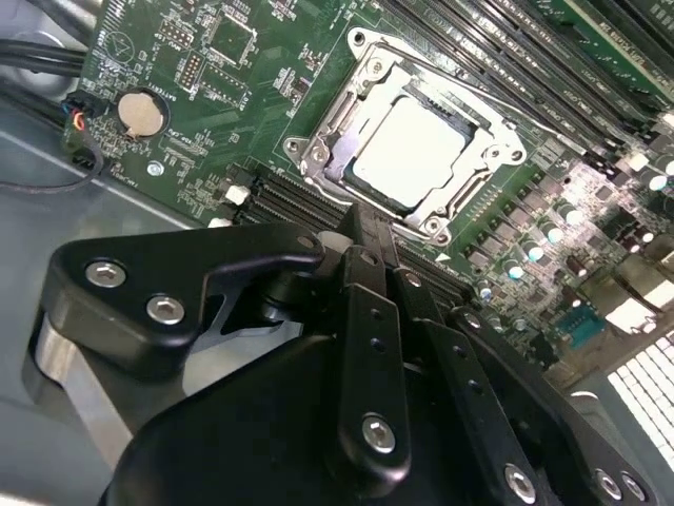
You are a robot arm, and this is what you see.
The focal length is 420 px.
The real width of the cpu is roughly 0.043 metres.
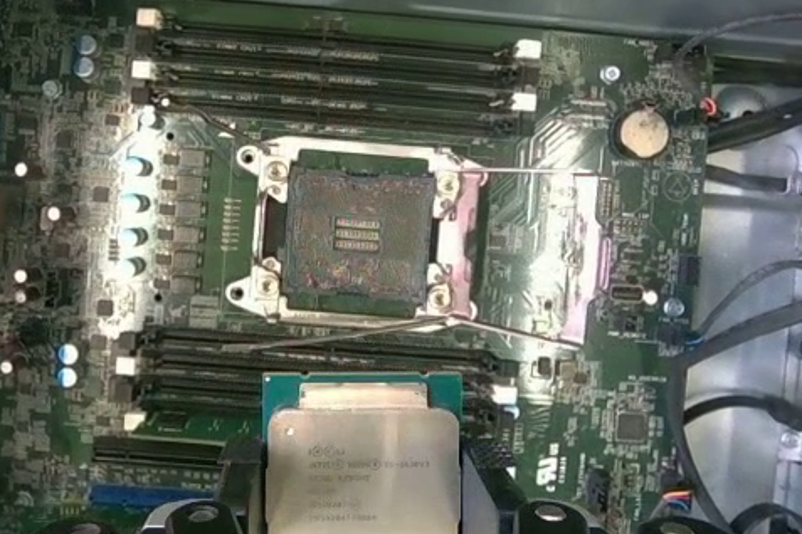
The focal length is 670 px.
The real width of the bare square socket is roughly 0.087 metres.
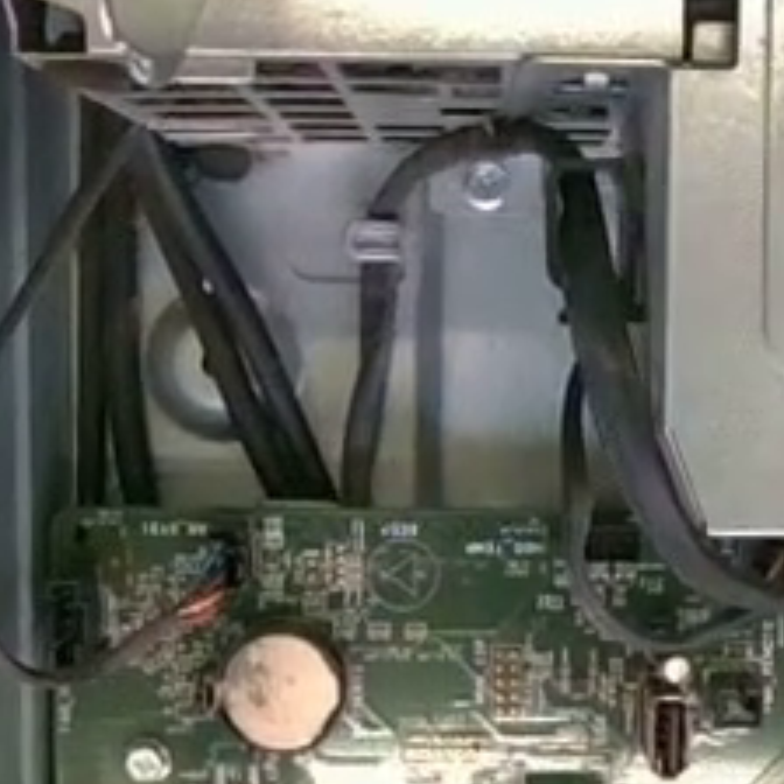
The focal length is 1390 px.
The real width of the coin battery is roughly 0.022 metres.
